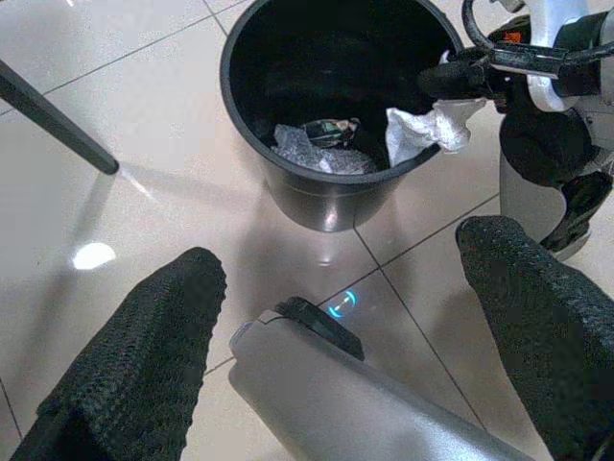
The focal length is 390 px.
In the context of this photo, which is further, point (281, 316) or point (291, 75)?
point (291, 75)

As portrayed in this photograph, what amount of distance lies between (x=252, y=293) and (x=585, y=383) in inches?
21.02

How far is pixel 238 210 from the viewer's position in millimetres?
604

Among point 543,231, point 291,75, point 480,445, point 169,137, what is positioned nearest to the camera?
point 480,445

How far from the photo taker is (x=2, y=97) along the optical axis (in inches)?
16.04

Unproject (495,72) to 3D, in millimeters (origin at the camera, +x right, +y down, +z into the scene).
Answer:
(126, -108, 263)

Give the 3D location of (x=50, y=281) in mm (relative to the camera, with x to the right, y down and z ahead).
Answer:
(-386, 75, 575)

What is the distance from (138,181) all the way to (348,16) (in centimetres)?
39.4

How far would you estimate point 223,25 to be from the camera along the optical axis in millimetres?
693

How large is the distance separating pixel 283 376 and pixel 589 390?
17.6 centimetres

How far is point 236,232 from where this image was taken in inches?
23.48

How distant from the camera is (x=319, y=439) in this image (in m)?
0.177

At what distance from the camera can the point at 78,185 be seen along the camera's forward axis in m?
0.610

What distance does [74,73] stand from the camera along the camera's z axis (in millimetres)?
661

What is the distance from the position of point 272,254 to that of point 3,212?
422 millimetres

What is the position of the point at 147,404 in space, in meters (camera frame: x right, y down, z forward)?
(-0.027, 0.028, 0.063)

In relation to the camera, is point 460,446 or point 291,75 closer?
point 460,446

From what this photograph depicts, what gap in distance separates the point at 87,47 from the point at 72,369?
2.578 ft

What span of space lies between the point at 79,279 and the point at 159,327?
0.602 metres

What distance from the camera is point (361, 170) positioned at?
0.580m

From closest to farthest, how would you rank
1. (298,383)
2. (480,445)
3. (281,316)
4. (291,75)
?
1. (480,445)
2. (298,383)
3. (281,316)
4. (291,75)

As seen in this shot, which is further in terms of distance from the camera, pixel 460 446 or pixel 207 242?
pixel 207 242

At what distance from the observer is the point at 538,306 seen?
7.2cm
